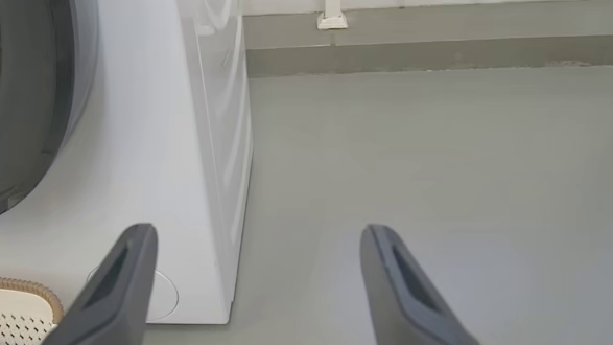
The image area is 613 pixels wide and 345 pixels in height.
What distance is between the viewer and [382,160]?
0.929 meters

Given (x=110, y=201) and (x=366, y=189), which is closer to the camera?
(x=110, y=201)

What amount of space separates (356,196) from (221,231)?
33.2cm

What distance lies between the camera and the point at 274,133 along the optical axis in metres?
1.013

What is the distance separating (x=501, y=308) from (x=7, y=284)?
567mm

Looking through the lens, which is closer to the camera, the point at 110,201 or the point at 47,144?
the point at 47,144

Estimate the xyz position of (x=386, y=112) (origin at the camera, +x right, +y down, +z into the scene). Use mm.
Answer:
(158, -122, 1072)

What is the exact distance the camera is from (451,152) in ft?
3.113

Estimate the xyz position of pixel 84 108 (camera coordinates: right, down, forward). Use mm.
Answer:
(-181, -52, 400)

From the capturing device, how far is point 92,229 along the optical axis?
0.510 metres

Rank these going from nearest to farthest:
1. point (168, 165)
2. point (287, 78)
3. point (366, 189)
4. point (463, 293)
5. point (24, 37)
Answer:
point (24, 37), point (168, 165), point (463, 293), point (366, 189), point (287, 78)

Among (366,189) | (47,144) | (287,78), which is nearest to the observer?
(47,144)

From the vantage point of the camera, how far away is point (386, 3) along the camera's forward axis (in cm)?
137.2

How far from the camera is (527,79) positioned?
1182 mm

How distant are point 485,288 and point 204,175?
408 mm

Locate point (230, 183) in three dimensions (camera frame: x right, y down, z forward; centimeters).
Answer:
(-9.2, 1.3, 61.1)

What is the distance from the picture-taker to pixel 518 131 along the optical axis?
3.297 ft

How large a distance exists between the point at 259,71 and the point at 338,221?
1.783 ft

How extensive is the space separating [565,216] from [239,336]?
502 millimetres

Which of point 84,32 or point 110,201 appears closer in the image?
point 84,32

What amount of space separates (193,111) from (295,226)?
1.280 feet

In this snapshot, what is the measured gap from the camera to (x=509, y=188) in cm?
86.1

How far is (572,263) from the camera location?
2.373 ft
